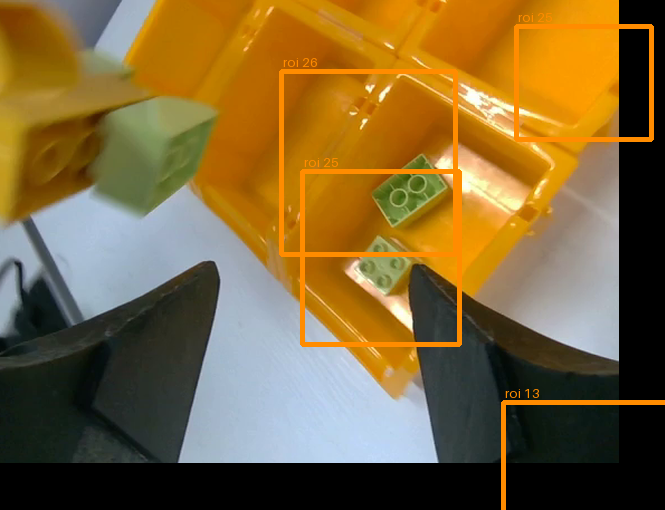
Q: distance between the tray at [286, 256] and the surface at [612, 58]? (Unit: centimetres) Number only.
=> 24.6
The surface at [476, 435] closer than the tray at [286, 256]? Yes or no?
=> yes
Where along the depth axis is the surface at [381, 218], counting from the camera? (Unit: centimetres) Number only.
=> 33.5
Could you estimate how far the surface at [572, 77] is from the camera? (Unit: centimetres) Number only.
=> 27.6
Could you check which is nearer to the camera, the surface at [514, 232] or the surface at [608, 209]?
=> surface at [514, 232]
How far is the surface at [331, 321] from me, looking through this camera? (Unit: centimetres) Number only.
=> 30.6
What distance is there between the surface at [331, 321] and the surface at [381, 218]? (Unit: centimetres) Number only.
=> 8.8
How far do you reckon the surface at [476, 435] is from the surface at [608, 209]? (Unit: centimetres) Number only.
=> 24.2
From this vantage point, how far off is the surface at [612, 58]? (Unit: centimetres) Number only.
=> 26.5
